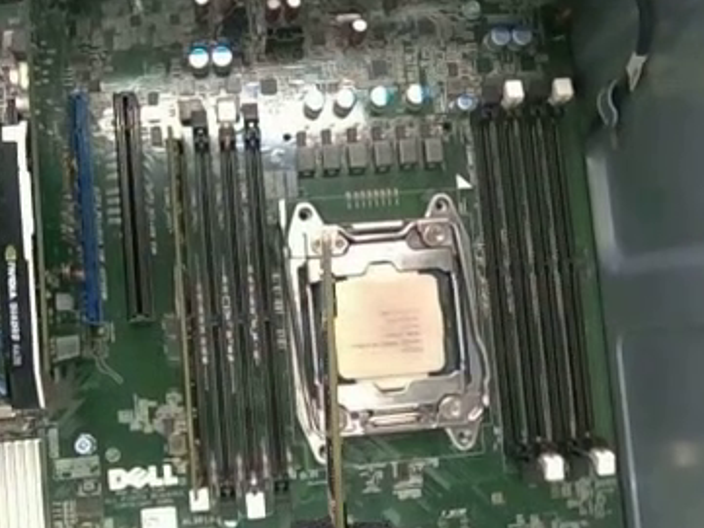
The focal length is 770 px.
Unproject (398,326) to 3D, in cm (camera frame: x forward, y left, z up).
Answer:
(30.7, -1.8, -2.5)

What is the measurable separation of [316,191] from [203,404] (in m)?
0.096

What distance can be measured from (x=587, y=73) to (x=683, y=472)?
15.9 cm

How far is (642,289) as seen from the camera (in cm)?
30.0

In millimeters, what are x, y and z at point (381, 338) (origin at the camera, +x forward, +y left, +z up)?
(305, -11, -29)

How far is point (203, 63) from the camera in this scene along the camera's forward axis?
0.305 metres

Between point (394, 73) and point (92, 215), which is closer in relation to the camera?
point (92, 215)

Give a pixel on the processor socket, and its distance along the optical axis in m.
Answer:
(392, 330), 0.306 m

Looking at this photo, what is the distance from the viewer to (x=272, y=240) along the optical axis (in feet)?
1.014

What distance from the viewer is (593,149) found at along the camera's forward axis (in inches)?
12.99

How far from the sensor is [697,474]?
27.2 cm

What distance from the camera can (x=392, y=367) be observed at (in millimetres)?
305

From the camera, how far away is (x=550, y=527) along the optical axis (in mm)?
317

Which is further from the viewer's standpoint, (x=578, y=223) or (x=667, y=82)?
(x=578, y=223)

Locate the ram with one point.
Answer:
(336,464)

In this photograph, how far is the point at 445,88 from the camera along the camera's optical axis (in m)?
0.324

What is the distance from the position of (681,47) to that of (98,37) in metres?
0.218

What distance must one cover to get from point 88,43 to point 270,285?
123 millimetres

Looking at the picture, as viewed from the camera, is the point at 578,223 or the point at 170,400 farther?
the point at 578,223
